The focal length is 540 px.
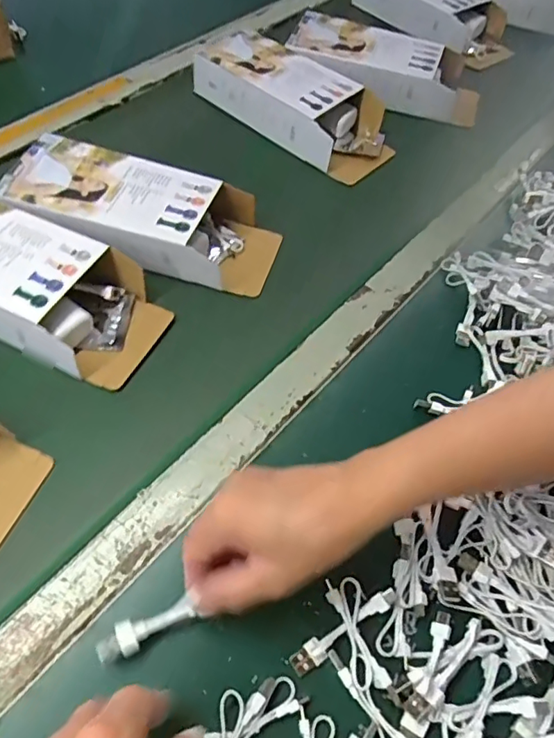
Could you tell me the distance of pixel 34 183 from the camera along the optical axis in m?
0.50

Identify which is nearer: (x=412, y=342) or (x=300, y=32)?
(x=412, y=342)

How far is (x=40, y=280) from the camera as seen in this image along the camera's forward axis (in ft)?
1.43

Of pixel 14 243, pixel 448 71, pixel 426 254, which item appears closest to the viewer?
pixel 14 243

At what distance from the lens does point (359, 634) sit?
0.33m

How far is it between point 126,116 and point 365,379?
0.45m

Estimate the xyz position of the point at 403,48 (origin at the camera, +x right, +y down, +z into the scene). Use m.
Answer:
(0.158, -0.401, 0.689)

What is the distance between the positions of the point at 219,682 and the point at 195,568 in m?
0.07

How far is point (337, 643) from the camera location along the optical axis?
33.1 cm

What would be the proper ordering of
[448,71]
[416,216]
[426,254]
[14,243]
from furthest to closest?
1. [448,71]
2. [416,216]
3. [426,254]
4. [14,243]

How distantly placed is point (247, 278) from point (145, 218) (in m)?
0.11

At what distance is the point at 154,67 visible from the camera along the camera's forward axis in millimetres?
717

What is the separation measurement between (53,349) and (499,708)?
401mm

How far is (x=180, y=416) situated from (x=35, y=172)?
267mm

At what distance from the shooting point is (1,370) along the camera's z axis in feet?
1.51

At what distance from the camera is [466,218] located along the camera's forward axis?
0.58m

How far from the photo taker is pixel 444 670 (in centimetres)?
31.9

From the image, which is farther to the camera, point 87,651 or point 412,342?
point 412,342

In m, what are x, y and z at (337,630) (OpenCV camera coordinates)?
(0.038, 0.166, 0.334)

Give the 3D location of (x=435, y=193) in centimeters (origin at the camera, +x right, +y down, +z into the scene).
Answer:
(19.4, -21.5, 66.8)

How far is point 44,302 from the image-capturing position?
426 millimetres

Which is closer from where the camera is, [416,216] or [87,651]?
[87,651]
